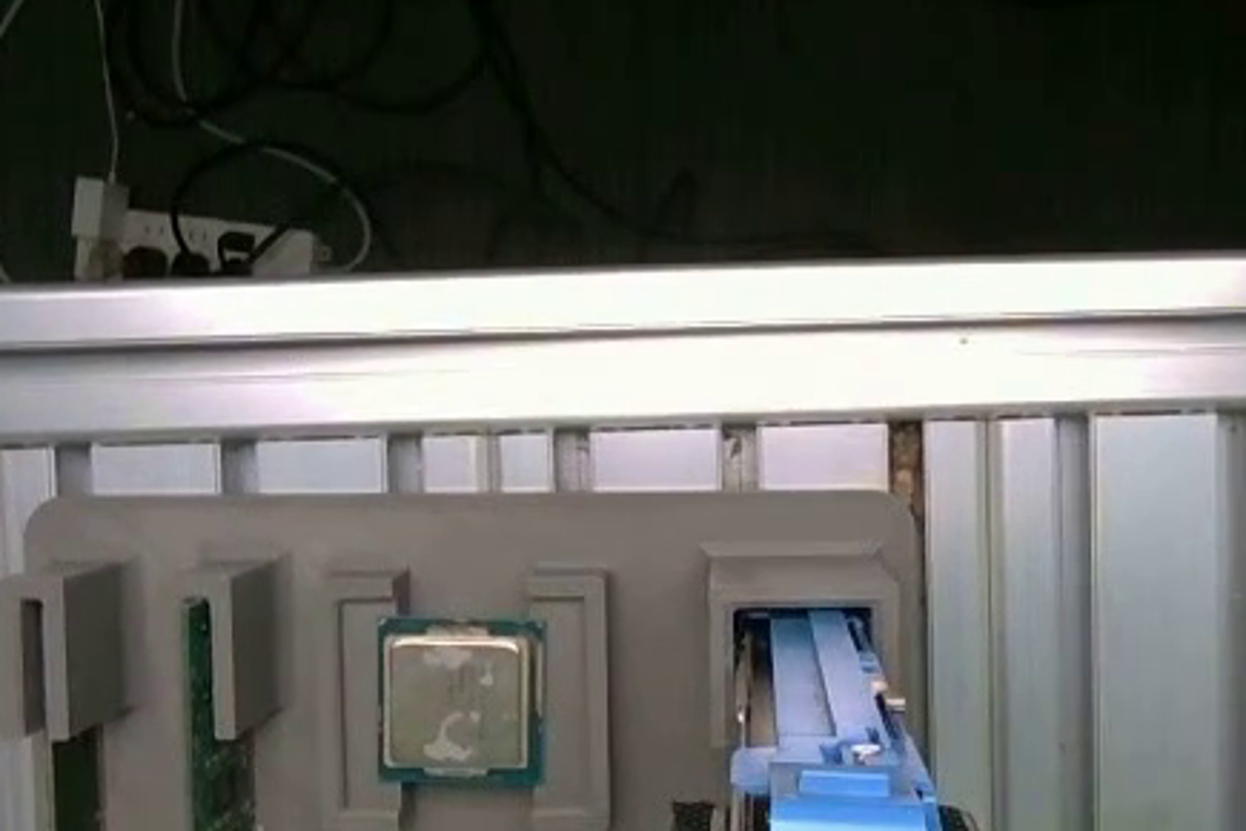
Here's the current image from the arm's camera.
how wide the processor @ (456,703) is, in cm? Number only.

3.6

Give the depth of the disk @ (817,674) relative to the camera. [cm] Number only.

19.4

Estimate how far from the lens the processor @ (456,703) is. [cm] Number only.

25.2

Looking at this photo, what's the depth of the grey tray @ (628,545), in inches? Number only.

10.3

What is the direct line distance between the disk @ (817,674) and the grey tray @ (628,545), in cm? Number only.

8.1

